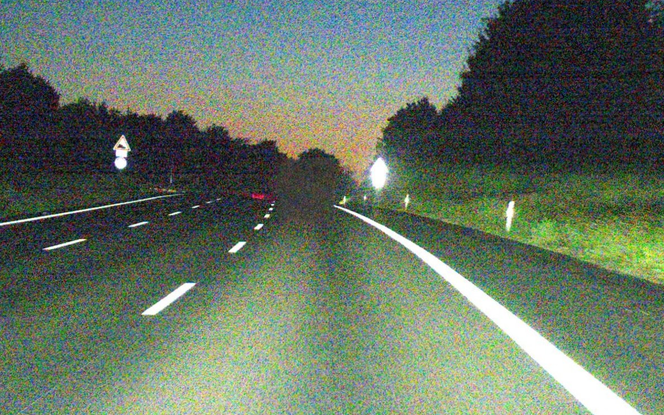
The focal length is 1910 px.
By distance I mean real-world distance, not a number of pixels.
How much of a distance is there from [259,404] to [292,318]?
782 centimetres

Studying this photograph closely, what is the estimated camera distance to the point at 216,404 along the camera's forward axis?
12806mm

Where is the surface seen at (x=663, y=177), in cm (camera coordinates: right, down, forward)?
(1013, -90, 5833)

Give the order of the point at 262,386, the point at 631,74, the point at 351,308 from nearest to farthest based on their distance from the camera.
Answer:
the point at 262,386 → the point at 351,308 → the point at 631,74

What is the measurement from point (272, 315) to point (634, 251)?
17.2 m

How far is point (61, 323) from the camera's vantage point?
1963 centimetres

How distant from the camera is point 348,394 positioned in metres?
13.6

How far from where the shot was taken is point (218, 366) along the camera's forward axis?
15.4 meters

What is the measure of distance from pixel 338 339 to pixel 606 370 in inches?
136

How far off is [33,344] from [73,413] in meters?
4.94

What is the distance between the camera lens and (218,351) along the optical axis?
1672 cm

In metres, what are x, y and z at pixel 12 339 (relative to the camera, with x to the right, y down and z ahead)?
(-2.95, 1.21, 17.67)

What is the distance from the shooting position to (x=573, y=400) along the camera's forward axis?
13.2 metres

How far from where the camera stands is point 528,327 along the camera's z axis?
1935cm

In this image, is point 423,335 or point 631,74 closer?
point 423,335

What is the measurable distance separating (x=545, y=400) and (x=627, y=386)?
1.04 metres

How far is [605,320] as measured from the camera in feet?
66.8

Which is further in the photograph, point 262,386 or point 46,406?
point 262,386

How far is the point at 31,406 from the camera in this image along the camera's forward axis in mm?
12751

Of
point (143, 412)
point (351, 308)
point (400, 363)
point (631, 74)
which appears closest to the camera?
point (143, 412)

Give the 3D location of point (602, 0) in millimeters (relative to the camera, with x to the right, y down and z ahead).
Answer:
(10923, -8274, 76958)

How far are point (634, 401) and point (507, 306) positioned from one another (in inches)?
381

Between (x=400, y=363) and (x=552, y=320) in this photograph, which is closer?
(x=400, y=363)
